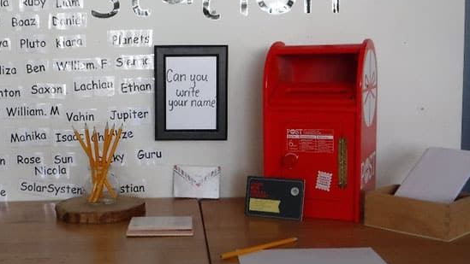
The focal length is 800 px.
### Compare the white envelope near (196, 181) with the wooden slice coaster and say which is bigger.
Of the white envelope near (196, 181) and the wooden slice coaster, the one you would call bigger is the wooden slice coaster.

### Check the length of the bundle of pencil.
The length of the bundle of pencil is about 19 centimetres.

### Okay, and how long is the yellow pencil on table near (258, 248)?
In real life, the yellow pencil on table near (258, 248) is about 16 centimetres long.

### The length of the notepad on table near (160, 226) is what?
The longest side of the notepad on table near (160, 226) is approximately 14 centimetres.

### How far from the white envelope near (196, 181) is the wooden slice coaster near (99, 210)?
The direct distance between the wooden slice coaster near (99, 210) and the white envelope near (196, 181) works out to 31 centimetres.

